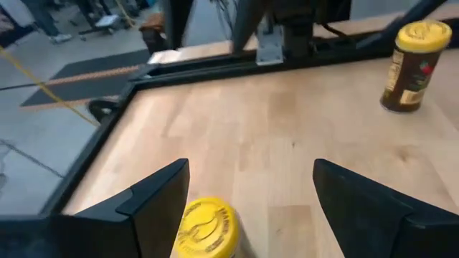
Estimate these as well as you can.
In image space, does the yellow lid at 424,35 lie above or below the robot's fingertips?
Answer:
The yellow lid at 424,35 appears above the robot's fingertips in the photo.
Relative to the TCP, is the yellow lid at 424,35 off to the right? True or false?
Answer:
True.
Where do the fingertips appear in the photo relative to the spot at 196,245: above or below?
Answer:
In the photo, the fingertips are above the spot at 196,245.
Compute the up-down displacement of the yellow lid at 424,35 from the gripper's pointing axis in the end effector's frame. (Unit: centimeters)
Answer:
6.8cm up.
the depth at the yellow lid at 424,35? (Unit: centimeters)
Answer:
That's 25.3cm.
